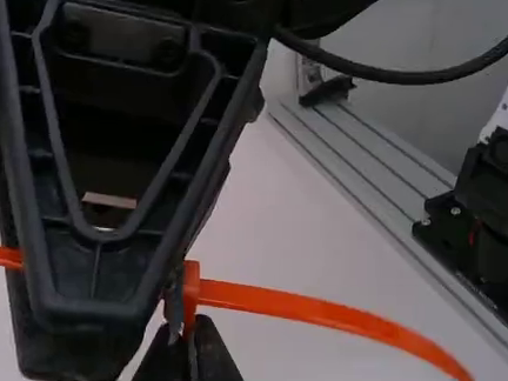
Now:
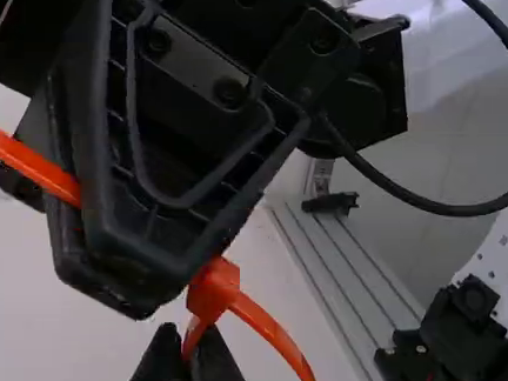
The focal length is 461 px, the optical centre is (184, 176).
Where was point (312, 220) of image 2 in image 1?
[313, 114]
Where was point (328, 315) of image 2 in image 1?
[356, 204]
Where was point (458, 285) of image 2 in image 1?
[486, 141]
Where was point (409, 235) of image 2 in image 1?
[411, 98]
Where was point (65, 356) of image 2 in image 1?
hidden
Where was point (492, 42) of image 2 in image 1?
out of view
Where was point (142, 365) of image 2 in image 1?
on the gripper
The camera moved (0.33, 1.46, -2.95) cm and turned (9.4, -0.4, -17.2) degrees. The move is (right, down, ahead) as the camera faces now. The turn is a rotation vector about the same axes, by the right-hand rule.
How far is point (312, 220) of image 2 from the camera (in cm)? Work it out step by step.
Same point in image 1: (313, 114)
Lens distortion: small
Corrected for the turn = (313, 114) rotated by (-9.4, 0.4, 17.2) degrees = (318, 230)
Parallax in y = 230 - 220 = 10 px
Pixels from centre = 230 - 176 = 54 px
Depth = (focal length * move down - pixels from centre * move ahead) / parallax = (461 * 1.46 - 54 * (-2.95)) / 10 = (673.06 - (-159.3)) / 10 = 832.36 / 10 = 83.2 cm
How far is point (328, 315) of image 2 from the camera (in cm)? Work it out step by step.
Same point in image 1: (356, 204)
Lens distortion: small
Corrected for the turn = (356, 204) rotated by (-9.4, 0.4, 17.2) degrees = (337, 333)
Parallax in y = 333 - 315 = 18 px
Pixels from centre = 333 - 176 = 157 px
Depth = (focal length * move down - pixels from centre * move ahead) / parallax = (461 * 1.46 - 157 * (-2.95)) / 18 = (673.06 - (-463.15)) / 18 = 1136.21 / 18 = 63.1 cm
